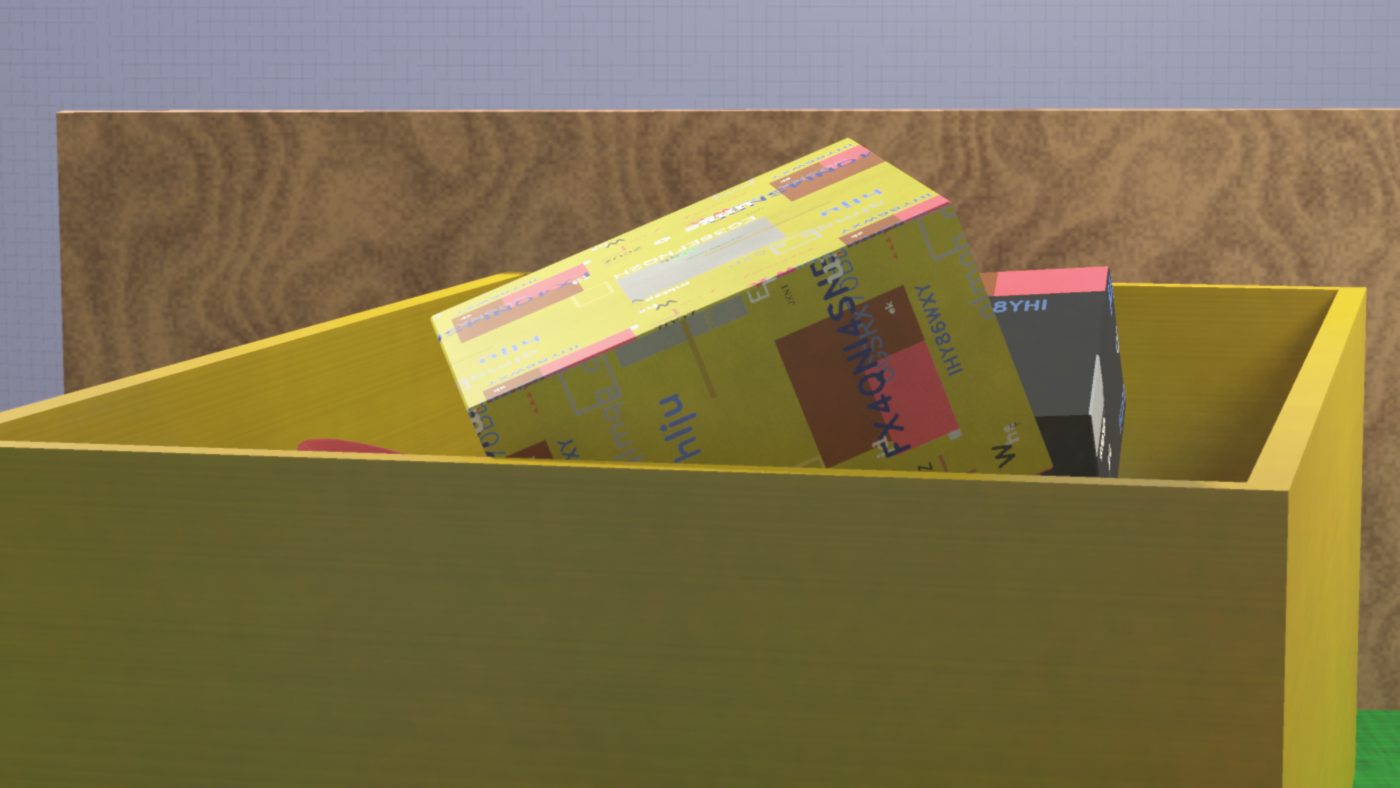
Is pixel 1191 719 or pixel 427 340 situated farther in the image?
pixel 427 340

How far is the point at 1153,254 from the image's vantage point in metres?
1.511

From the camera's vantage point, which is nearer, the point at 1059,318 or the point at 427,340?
the point at 1059,318

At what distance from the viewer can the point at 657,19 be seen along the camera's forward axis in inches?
179.74

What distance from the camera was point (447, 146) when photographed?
4.961ft

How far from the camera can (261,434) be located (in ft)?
3.787

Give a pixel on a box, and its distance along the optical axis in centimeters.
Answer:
[757, 337], 89.3 centimeters

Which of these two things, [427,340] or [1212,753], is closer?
[1212,753]

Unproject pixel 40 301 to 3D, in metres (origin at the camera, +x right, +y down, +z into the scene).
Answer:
(-1.039, -0.146, 4.912)

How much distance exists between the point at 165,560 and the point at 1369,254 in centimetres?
79.0

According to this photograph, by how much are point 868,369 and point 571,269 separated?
0.143 meters

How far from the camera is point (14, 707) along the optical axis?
906 millimetres

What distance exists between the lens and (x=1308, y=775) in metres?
0.965

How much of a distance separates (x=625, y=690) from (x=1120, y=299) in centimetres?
59.5

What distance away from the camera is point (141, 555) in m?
0.891

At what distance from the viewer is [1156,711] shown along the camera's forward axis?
0.826m

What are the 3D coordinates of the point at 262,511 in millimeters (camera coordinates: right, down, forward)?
(-124, 33, 880)

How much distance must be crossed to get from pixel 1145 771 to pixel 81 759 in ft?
1.007
